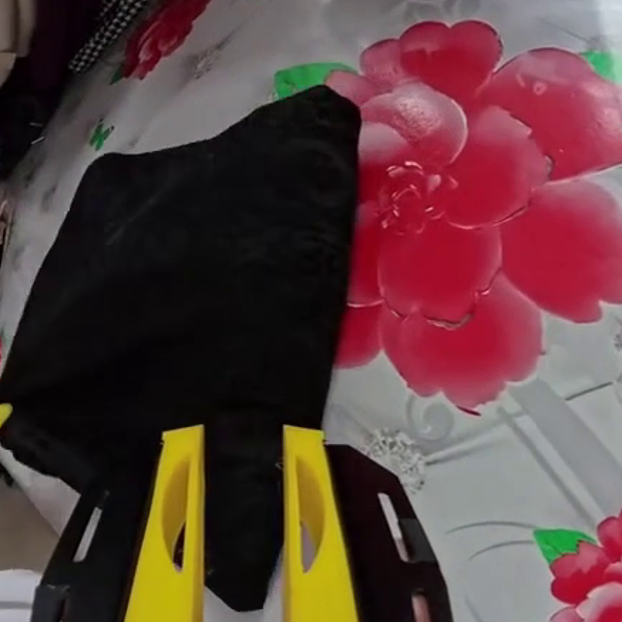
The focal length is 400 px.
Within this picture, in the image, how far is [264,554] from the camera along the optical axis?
0.178 metres

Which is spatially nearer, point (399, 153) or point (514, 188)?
point (514, 188)

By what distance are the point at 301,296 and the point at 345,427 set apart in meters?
0.068

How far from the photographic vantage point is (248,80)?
277 millimetres

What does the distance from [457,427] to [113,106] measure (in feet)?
1.512

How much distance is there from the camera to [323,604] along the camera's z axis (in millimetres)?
59

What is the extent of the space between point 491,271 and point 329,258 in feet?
0.249

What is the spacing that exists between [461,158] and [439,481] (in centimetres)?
14.1

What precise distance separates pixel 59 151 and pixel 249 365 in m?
0.477

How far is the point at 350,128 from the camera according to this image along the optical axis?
209 millimetres

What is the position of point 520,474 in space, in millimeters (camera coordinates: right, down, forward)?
(84, 56, 139)

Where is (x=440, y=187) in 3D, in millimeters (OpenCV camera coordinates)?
(60, -58, 184)

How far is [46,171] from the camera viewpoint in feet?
1.609

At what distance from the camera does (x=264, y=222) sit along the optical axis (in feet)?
0.724

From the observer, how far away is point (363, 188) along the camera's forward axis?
0.674 ft

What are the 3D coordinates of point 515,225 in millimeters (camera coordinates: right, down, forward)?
(85, -39, 162)

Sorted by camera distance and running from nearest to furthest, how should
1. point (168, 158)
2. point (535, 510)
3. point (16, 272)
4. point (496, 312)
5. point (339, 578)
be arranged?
point (339, 578)
point (535, 510)
point (496, 312)
point (168, 158)
point (16, 272)

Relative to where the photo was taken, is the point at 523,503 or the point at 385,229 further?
the point at 385,229

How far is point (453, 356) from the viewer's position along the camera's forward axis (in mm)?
165

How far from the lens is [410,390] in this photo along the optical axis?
0.171 metres

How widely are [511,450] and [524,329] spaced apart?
4.6cm

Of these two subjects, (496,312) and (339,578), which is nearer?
(339,578)

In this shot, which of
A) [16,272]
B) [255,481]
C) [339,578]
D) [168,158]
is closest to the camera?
[339,578]
